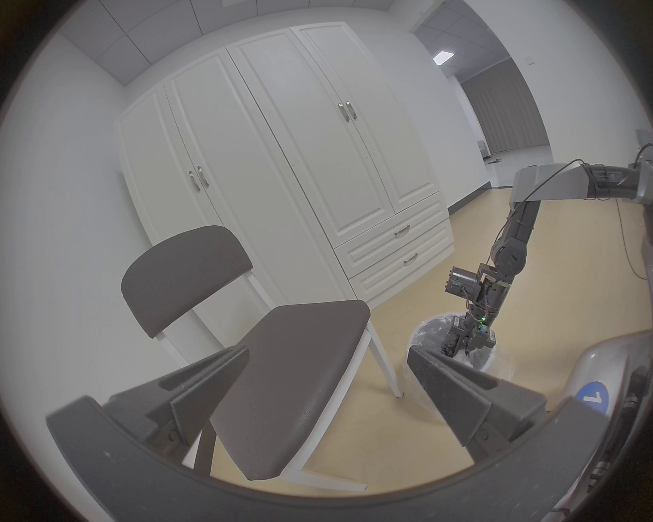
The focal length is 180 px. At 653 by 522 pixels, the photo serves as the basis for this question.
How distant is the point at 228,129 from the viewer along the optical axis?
0.64 m

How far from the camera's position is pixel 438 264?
104.8cm

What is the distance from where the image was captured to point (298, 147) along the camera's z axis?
0.73m

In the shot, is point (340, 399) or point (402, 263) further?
point (402, 263)

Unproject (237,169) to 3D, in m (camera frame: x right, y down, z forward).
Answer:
(-0.395, -0.417, 0.693)

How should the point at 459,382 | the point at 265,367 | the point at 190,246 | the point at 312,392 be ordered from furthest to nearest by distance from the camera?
the point at 190,246
the point at 265,367
the point at 312,392
the point at 459,382

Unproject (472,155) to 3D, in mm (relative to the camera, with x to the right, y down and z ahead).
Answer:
(1818, -1313, 1561)

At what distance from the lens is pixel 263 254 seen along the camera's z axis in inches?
31.63

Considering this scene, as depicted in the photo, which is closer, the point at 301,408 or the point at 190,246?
the point at 301,408

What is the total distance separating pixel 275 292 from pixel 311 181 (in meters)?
0.56

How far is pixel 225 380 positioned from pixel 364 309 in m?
0.33

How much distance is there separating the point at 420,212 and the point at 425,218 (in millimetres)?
48

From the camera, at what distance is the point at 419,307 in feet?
2.75

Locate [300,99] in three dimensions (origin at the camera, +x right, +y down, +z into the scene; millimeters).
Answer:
(-122, -792, 670)

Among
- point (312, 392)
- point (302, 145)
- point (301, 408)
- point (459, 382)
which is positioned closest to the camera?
point (459, 382)

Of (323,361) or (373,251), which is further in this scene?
(373,251)

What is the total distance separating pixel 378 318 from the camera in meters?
0.92

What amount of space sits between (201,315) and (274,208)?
66.9 cm

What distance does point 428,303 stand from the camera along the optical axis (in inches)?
32.50

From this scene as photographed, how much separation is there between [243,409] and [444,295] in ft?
3.15

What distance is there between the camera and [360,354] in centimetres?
34.1

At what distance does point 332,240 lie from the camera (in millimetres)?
861

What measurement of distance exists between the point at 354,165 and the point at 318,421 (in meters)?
0.95
